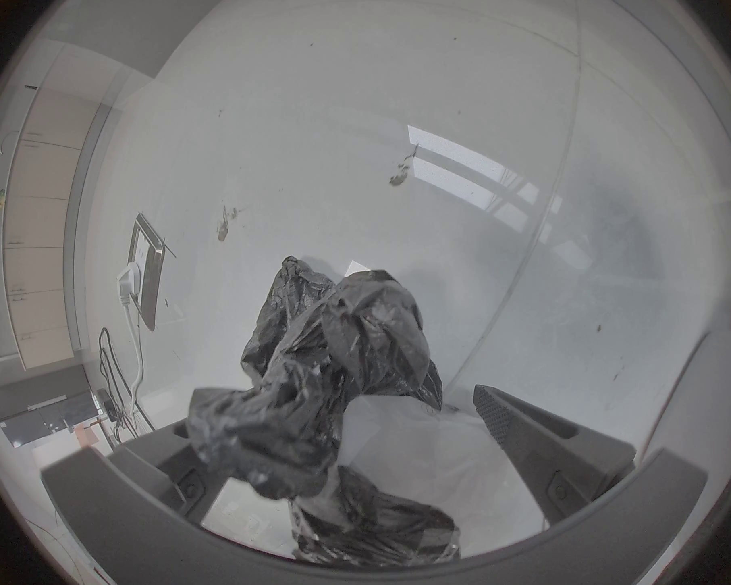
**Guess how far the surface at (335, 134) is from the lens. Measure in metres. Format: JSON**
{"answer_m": 0.110}

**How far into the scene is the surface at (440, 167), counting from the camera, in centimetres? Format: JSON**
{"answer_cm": 9.7}

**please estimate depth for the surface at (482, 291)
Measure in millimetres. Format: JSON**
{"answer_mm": 98}

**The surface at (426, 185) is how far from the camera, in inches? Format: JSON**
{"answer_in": 3.9}

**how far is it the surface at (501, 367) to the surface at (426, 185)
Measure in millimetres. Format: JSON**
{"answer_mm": 108}

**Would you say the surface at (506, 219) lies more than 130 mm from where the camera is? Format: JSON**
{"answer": false}

